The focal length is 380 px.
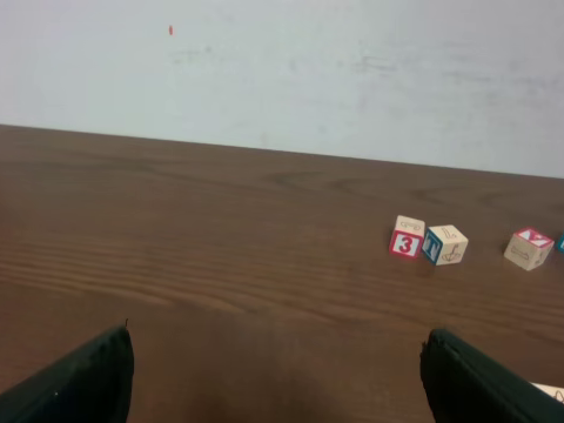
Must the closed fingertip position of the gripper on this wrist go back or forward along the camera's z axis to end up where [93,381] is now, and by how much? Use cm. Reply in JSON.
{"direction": "back", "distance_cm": 2.0}

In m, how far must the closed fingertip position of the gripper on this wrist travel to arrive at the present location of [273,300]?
0.241

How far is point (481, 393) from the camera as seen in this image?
70 millimetres

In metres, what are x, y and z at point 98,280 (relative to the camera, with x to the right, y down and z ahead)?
(-0.163, 0.061, 0.335)

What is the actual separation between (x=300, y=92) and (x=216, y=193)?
0.201 m

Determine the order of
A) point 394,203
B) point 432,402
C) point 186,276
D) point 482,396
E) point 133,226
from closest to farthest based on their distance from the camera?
point 482,396 → point 432,402 → point 186,276 → point 133,226 → point 394,203

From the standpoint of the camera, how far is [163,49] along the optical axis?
21.21 inches

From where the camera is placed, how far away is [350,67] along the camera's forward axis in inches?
21.05

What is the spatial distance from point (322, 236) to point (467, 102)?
0.317 m

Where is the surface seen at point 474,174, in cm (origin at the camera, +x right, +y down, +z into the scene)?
(29.5, -5.7, 58.7)

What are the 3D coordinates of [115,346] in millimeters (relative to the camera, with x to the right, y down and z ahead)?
(-38, 31, 86)

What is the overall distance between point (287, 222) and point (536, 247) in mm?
257

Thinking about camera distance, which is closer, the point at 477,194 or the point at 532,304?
the point at 532,304

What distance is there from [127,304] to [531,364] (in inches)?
12.84

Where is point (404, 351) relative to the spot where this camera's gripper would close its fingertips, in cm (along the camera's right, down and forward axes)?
(9.8, 7.6, 20.3)

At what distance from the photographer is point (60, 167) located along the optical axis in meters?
0.508

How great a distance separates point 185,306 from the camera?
0.319 meters

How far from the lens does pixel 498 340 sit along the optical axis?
31.5 cm

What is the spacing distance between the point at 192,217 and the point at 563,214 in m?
0.480

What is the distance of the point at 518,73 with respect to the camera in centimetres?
52.3

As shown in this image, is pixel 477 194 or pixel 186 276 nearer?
pixel 186 276

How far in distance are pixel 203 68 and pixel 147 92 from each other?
0.318 ft

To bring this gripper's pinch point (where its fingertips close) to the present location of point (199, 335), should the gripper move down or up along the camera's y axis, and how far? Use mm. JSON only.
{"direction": "down", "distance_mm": 62}

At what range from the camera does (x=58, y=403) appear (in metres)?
0.064

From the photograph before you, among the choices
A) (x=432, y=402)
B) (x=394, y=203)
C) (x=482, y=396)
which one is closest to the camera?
(x=482, y=396)

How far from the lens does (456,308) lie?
34.3cm

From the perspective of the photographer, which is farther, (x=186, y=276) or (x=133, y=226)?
(x=133, y=226)
